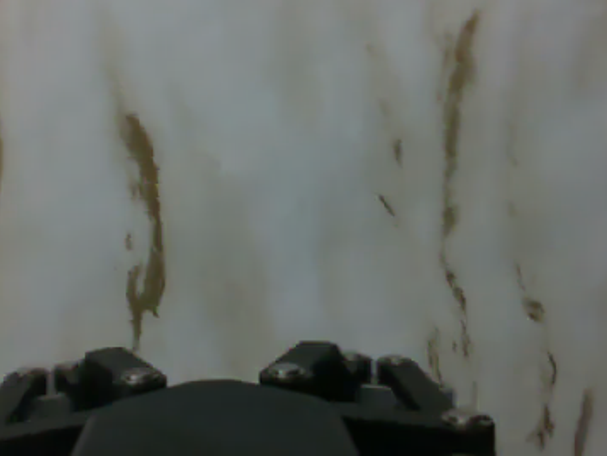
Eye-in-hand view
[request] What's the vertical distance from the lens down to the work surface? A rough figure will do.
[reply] Approx. 341 mm
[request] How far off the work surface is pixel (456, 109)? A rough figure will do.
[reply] Approx. 0 mm
